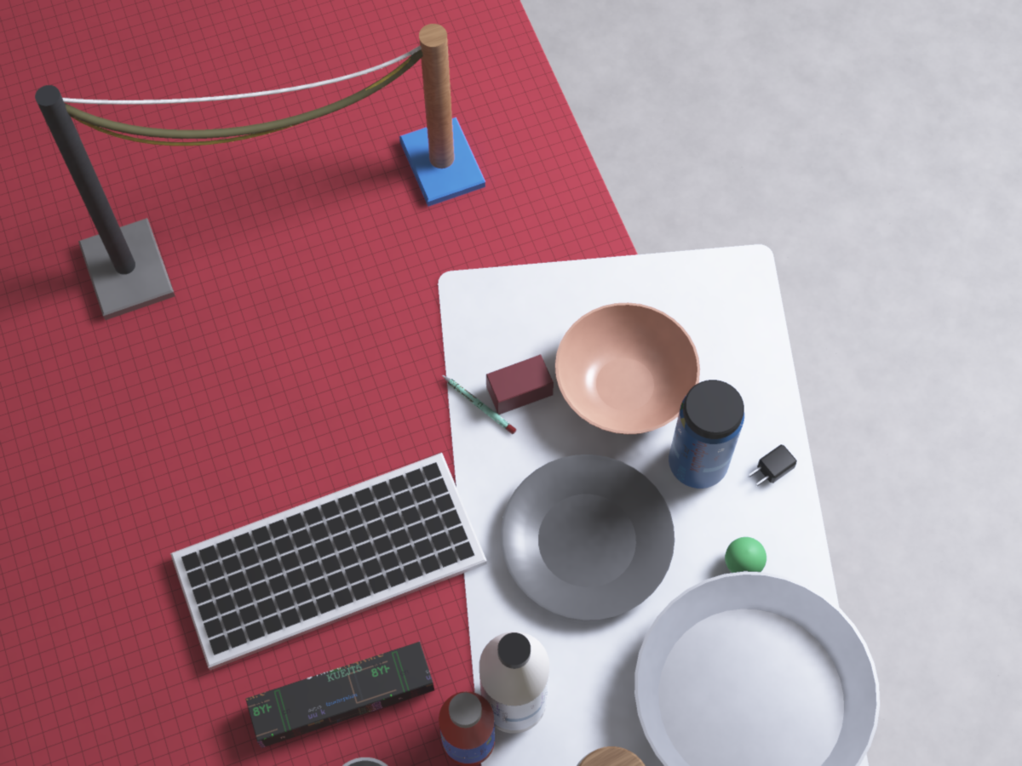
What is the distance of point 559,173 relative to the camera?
188.4 centimetres

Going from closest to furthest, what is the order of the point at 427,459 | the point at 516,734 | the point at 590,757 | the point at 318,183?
the point at 590,757 < the point at 516,734 < the point at 427,459 < the point at 318,183

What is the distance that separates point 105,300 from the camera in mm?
1799

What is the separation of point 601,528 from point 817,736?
0.992ft

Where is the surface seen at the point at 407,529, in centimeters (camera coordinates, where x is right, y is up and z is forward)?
(-10.8, -15.3, 168.8)

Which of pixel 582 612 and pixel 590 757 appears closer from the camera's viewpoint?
pixel 590 757

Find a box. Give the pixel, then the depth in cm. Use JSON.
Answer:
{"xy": [340, 694], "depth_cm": 160.0}

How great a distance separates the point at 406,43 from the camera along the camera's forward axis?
1.959 meters

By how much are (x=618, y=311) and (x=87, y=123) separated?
58.8 cm

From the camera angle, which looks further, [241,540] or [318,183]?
[318,183]

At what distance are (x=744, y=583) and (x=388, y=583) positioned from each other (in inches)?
14.30

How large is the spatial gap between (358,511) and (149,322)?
0.335 metres

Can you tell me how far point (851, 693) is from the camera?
1.617 metres

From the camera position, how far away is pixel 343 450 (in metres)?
1.742

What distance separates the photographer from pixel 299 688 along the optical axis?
160.3 cm

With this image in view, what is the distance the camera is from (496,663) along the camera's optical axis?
57.87 inches

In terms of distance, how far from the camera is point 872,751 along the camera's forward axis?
244.5cm

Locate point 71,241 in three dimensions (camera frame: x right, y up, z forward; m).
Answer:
(-0.500, 0.162, 1.847)

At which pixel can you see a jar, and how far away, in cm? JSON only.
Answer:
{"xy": [706, 433], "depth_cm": 158.7}
